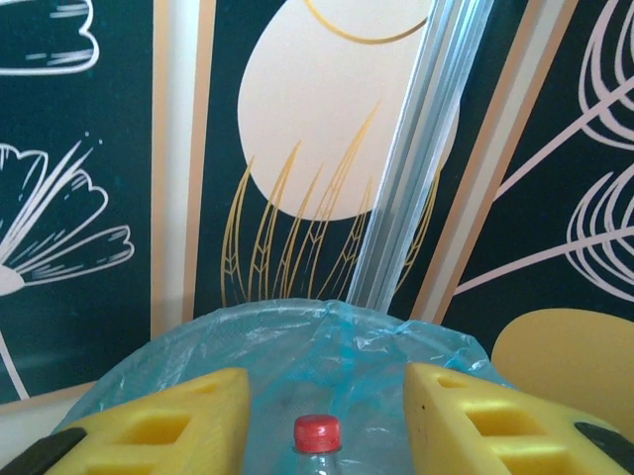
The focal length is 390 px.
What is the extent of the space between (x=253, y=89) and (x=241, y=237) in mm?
143

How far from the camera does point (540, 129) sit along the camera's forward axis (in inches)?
13.42

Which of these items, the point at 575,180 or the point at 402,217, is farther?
the point at 402,217

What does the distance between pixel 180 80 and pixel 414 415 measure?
292mm

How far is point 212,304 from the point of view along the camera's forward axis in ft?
1.366

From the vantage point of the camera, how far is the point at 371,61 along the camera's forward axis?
372mm

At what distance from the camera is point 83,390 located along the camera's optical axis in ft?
1.261

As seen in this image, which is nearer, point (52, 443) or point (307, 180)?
point (52, 443)

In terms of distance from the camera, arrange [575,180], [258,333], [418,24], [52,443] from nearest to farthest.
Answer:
[52,443]
[258,333]
[575,180]
[418,24]

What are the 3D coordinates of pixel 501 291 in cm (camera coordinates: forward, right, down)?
(38.8, 18.5, 5.0)

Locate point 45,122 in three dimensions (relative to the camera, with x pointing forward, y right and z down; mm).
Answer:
(263, -184, -81)

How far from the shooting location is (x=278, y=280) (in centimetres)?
45.1

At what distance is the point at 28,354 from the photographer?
0.337 m

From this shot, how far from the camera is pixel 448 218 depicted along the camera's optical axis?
1.413ft

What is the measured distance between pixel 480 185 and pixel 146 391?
1.137 ft

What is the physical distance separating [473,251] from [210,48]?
12.31 inches

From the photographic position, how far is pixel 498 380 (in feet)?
0.763

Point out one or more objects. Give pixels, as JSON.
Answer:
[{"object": "red cap", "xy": [317, 433]}]
